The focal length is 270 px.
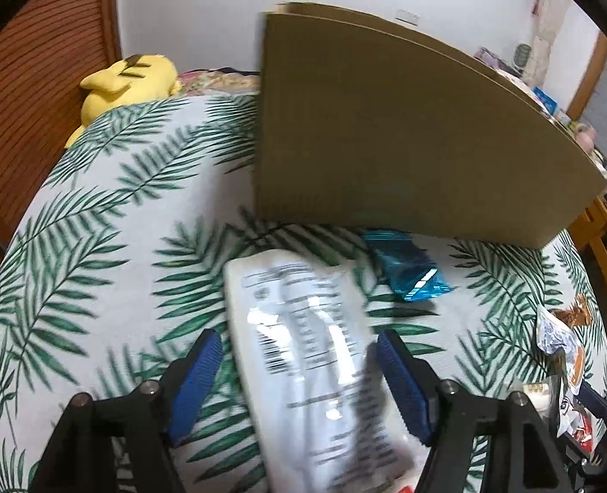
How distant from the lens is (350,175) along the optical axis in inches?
5.24

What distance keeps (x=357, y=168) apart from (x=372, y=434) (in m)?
0.133

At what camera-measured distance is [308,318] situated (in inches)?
5.00

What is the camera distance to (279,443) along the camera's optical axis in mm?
91

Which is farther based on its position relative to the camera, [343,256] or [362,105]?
[343,256]

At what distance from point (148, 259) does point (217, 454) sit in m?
0.113

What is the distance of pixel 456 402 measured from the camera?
2.50 inches

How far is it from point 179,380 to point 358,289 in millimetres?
105

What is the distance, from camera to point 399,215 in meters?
0.162

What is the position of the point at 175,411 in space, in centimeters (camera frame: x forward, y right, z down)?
(6.1, -3.9, 4.9)

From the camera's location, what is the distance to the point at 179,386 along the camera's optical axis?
0.071 meters

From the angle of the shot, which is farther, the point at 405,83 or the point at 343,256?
the point at 343,256

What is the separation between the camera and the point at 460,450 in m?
0.044

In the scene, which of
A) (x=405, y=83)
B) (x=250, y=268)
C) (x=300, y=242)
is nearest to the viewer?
(x=405, y=83)

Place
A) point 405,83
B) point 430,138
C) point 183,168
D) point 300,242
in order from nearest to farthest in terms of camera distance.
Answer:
point 405,83 < point 430,138 < point 300,242 < point 183,168

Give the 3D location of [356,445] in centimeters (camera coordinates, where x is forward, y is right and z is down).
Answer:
(9.5, 2.5, 9.2)

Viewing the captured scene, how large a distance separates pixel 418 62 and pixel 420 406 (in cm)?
12.4

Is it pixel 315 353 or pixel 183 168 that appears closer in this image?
pixel 315 353

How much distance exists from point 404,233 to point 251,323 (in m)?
0.120

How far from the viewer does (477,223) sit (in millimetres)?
169

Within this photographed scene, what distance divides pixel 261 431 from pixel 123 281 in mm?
110

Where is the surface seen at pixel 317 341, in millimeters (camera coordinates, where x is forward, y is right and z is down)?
(121, 7, 45)

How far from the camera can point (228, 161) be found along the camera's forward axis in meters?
0.195
